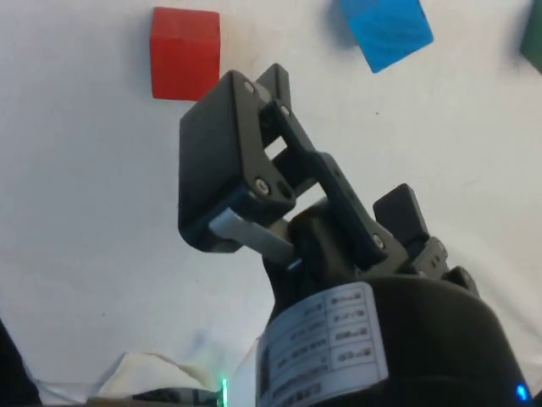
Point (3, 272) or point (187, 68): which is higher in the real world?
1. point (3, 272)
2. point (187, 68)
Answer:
2
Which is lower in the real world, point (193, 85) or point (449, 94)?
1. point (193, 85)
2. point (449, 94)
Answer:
2
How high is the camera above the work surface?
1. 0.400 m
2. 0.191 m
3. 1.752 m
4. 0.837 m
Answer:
1
